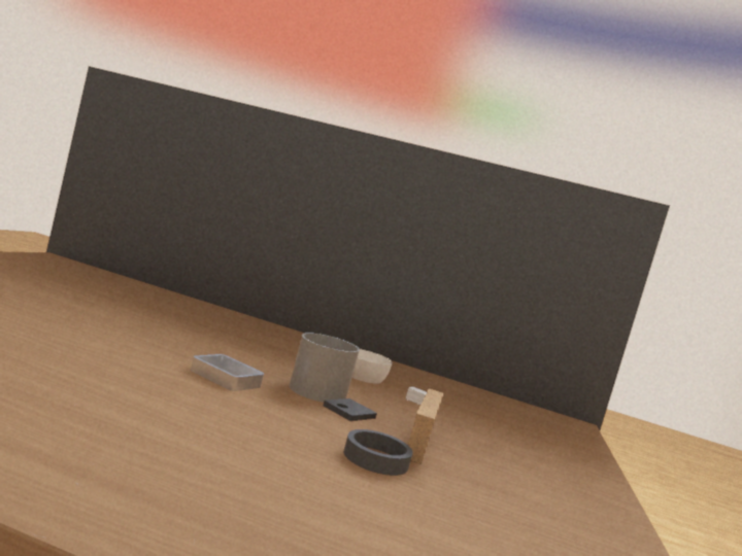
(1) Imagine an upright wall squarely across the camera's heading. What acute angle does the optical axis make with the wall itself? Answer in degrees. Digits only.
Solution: 85
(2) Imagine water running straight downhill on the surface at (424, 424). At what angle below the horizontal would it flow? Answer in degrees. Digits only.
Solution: 90
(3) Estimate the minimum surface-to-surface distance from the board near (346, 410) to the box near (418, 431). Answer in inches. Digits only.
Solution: 2.7
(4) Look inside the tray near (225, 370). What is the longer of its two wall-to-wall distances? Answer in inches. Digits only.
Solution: 3.6
